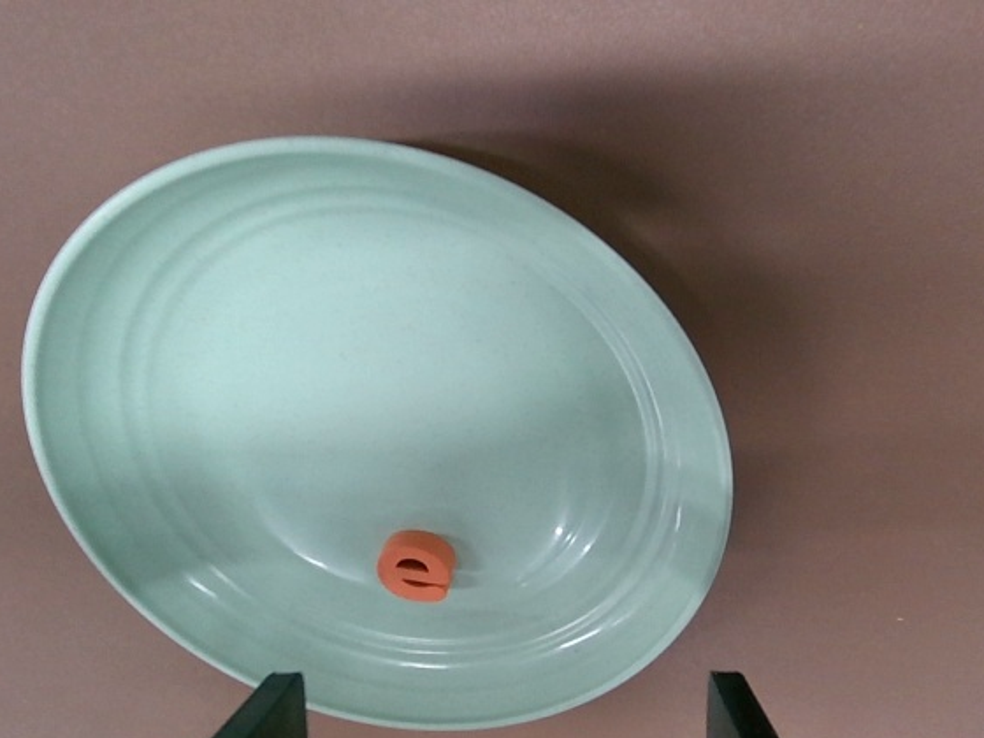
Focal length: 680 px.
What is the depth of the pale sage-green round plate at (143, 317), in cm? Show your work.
Actual size ≈ 18.9 cm
Edge pixels: (37, 299), (718, 564)
Apparent size = √((718 − 37)² + (564 − 299)²) = 731 px
Depth = focal length × actual size / apparent size = 680 × 18.9 / 731 = 17.6 cm
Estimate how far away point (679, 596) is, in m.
0.205
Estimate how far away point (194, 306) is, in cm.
18.8
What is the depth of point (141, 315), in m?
0.186
